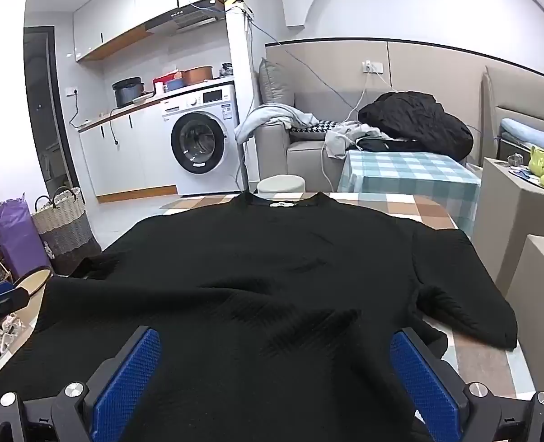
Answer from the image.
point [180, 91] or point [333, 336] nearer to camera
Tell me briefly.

That's point [333, 336].

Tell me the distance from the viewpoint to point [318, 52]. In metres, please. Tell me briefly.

About 2.35 metres from the camera.

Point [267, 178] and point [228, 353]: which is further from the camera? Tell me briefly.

I'd go with point [267, 178].

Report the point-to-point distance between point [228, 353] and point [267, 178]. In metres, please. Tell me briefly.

Close to 1.82 metres.

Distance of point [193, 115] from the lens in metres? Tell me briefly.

I'd say 2.11 metres.

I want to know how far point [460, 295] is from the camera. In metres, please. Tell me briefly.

0.30 metres.

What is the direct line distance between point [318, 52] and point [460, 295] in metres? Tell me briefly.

About 2.73 metres.

